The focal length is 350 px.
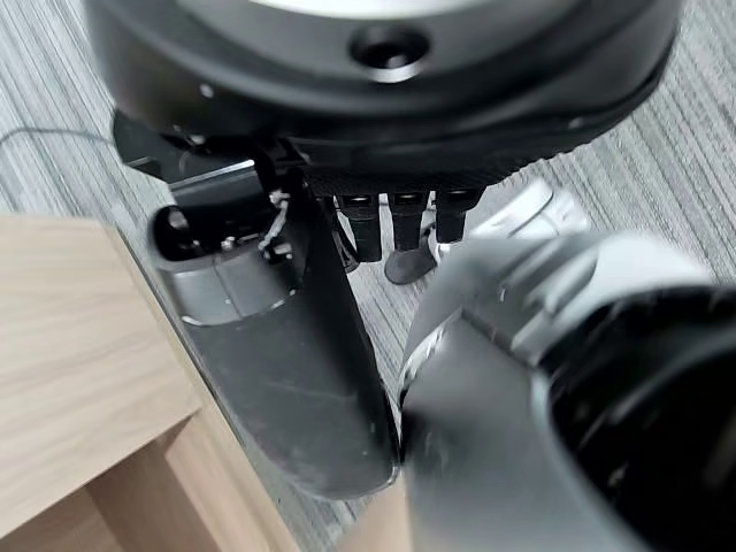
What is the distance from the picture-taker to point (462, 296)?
175 millimetres

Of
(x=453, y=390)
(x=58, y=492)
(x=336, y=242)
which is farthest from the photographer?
(x=58, y=492)

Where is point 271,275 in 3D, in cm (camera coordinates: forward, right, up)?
(6.6, -1.8, 0.2)

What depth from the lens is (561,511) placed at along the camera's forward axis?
0.229ft

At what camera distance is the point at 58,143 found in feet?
2.171

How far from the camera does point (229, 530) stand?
60.0cm

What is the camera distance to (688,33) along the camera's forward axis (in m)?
0.463

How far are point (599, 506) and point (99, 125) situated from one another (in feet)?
2.826

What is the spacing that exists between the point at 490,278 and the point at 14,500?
49.3 centimetres

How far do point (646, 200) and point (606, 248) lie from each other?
0.449m

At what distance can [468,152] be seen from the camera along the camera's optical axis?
2.36 inches

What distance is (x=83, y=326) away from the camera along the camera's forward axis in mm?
476

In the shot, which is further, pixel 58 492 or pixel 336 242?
pixel 58 492

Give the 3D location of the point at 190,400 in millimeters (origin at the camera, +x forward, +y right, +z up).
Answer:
(571, -291, -186)

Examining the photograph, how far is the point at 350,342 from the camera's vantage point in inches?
3.30

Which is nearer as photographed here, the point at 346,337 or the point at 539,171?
the point at 346,337

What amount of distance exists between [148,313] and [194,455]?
25.3 cm

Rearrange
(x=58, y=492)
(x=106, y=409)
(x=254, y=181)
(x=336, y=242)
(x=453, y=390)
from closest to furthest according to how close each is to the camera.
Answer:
(x=254, y=181), (x=336, y=242), (x=453, y=390), (x=58, y=492), (x=106, y=409)

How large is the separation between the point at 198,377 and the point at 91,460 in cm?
20.7

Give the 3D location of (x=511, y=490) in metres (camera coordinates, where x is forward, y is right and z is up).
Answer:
(0.081, 0.034, -0.047)

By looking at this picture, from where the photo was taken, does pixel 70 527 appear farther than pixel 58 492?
Yes

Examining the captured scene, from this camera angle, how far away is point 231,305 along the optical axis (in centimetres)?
6.7

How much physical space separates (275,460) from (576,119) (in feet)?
0.349
